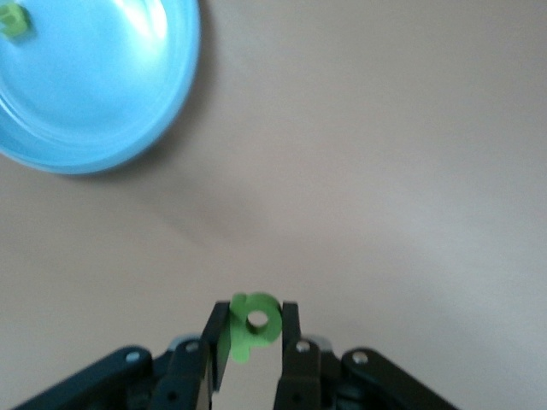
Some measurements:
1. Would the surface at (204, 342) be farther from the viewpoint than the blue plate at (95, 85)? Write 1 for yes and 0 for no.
0
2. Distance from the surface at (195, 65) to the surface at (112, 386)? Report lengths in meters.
0.208 meters
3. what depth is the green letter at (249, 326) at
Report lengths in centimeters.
15.6 centimeters
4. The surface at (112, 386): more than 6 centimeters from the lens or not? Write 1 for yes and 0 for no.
1
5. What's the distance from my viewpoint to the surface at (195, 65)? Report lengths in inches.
9.3 inches
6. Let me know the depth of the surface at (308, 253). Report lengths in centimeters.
27.0 centimeters
